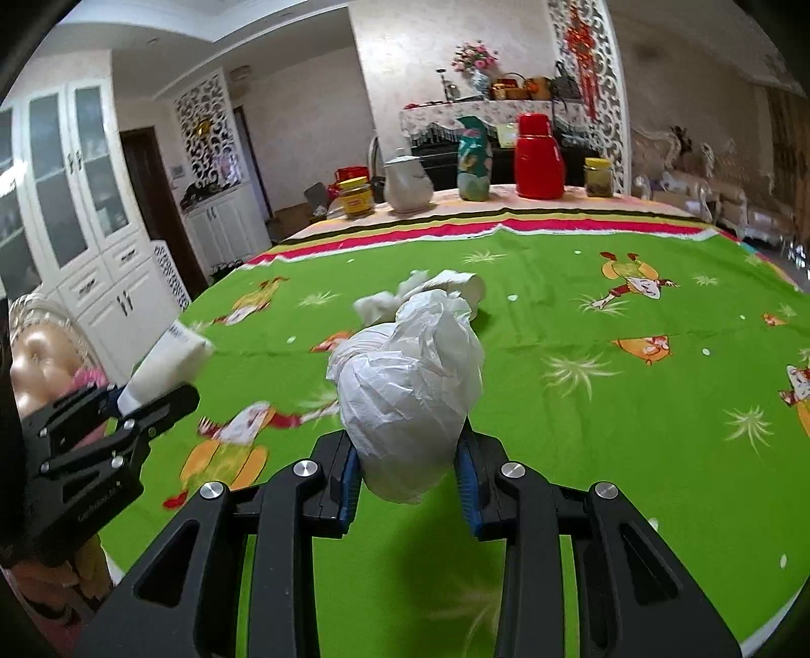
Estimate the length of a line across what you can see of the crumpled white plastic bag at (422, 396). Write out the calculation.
Physical span ≈ 4.9 cm
Edge pixels: (342, 422), (481, 378)
Span in the image = √((481 − 342)² + (422 − 378)²) = 146 px
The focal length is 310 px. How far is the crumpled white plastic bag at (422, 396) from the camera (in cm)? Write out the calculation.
Distance = focal length × physical span / span in the image = 310 × 4.9 / 146 = 10.4 cm
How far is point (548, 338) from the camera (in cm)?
28.3
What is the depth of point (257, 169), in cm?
352.3
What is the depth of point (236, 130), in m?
2.432
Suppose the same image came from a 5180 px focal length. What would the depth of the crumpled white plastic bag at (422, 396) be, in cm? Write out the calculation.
Distance = focal length × physical span / span in the image = 5180 × 4.9 / 146 = 173.8 cm
